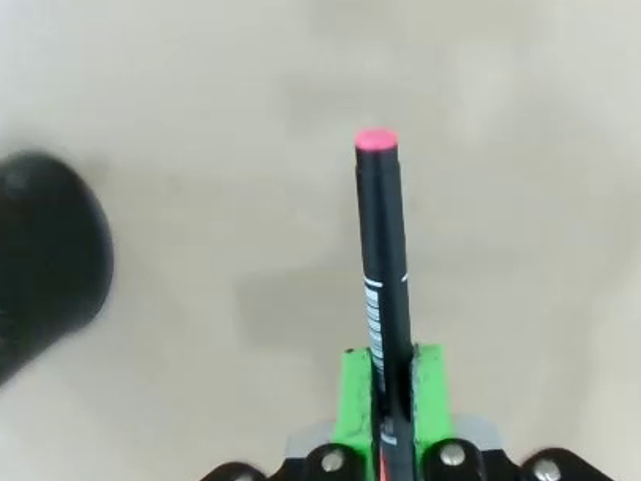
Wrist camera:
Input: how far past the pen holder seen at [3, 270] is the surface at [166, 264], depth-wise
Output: about 5.7 centimetres
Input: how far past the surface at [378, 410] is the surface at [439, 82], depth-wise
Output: about 4.0 centimetres
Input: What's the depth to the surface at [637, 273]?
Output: about 18.7 centimetres
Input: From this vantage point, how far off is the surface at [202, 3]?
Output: about 18.7 centimetres
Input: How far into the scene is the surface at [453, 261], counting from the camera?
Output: about 19.8 centimetres
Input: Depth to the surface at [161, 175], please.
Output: about 20.8 centimetres
